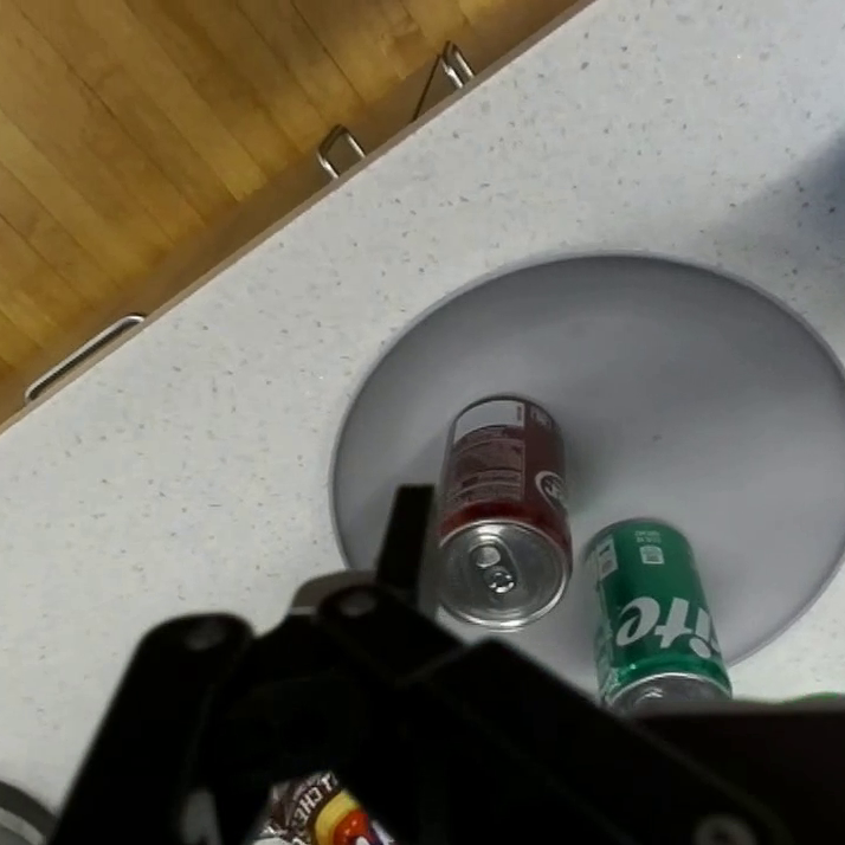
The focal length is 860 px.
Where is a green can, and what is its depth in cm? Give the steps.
Position in the image: (660, 664)
Opposite edges: (601, 620), (705, 605)
Size in pixels = √((705 − 601)² + (620 − 605)²) = 105 px
Actual size ≈ 4.8 cm
Distance = focal length × actual size ÷ size in pixels = 860 × 4.8 ÷ 105 = 39.3 cm
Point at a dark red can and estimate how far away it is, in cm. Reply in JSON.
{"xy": [503, 516], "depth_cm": 32.3}
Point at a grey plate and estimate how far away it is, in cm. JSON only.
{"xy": [687, 380], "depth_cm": 40.6}
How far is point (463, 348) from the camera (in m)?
0.395
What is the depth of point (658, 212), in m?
0.372
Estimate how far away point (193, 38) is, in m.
1.121
